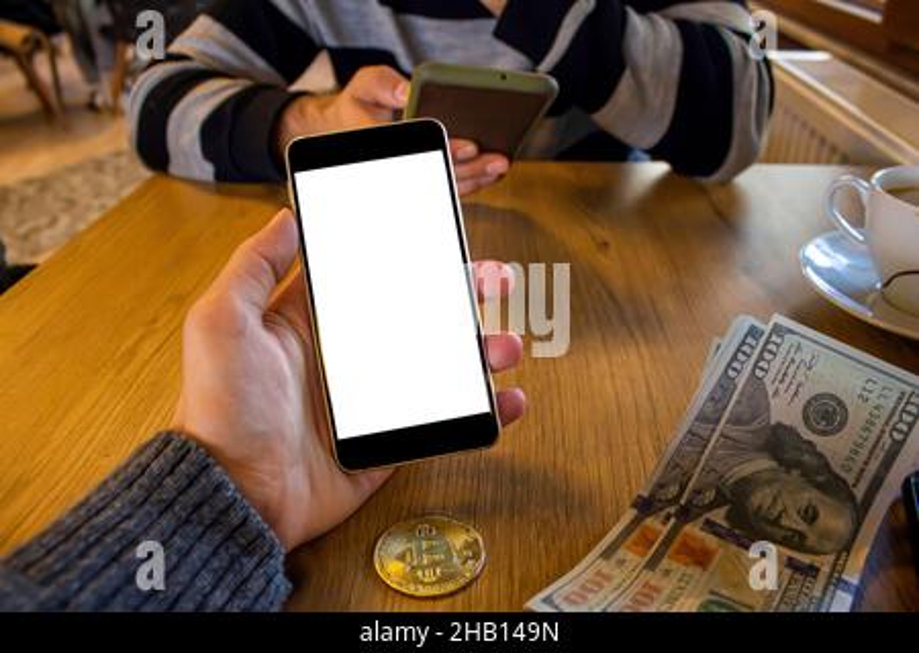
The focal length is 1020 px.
Operator: What width must the gripper clear to close on the gold bitcoin coin @ (429, 556)?
Robot: 1.6 inches.
Operator: How far away does the gold bitcoin coin @ (429, 556) sit from the point where this was shot?
Robot: 14.7 inches.
